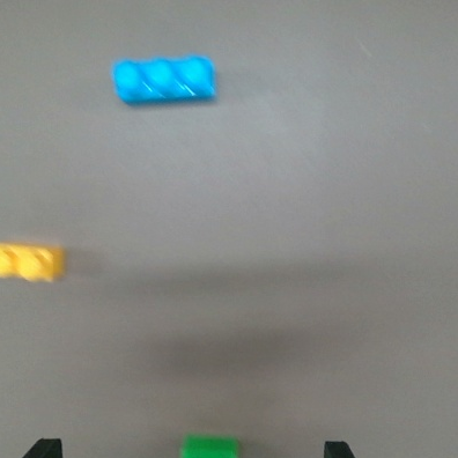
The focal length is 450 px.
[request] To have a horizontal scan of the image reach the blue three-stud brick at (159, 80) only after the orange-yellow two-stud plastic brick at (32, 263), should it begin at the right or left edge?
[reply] left
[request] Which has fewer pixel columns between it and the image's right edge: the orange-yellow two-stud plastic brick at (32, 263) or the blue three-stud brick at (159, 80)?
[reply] the blue three-stud brick
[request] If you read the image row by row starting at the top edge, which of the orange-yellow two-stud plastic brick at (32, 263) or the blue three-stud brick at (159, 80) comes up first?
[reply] the blue three-stud brick
